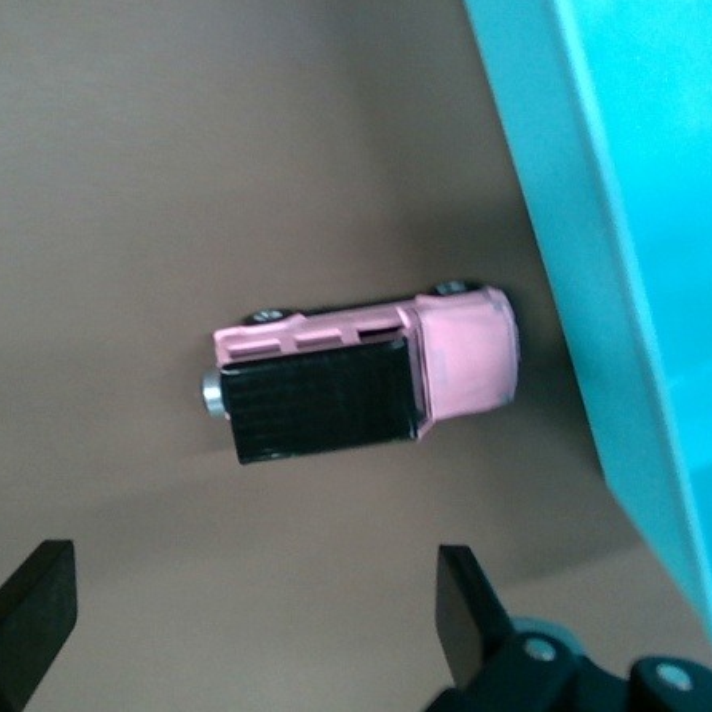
Under 10 inches from my fingertips to the bin near (634, 185)?
Options: Yes | No
Yes
What's the left-right separation from the fingertips to the jeep near (458, 353)?
Options: left 3.0 inches | right 3.0 inches
right 3.0 inches
What's the image-vertical offset of the jeep near (458, 353) from the gripper's line in the wrist camera?
Options: down 1.6 inches | up 1.6 inches
up 1.6 inches
